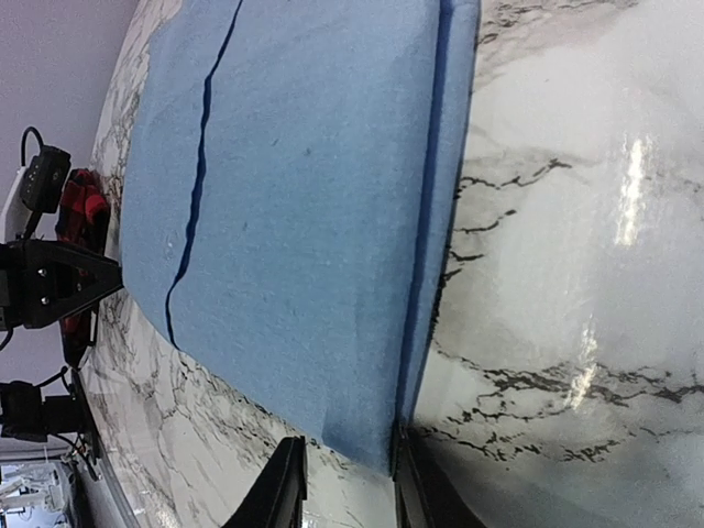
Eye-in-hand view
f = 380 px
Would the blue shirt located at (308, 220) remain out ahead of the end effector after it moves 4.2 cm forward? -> yes
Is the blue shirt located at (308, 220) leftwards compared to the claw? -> yes
